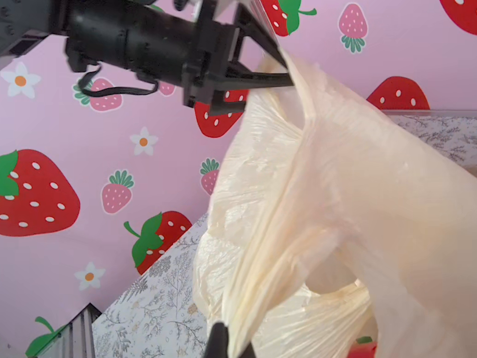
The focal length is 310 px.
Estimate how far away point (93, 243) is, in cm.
70.9
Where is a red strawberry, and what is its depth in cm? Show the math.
Pixel: (25, 198)
Edges: (3, 155), (31, 235)
Apparent size = sqrt((31 - 3)^2 + (235 - 155)^2) = 85 px
Real size: about 16.2 cm
Distance from the camera = focal length * real size / apparent size = 310 * 16.2 / 85 = 59.1 cm
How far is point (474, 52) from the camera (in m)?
0.482
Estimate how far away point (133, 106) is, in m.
0.707
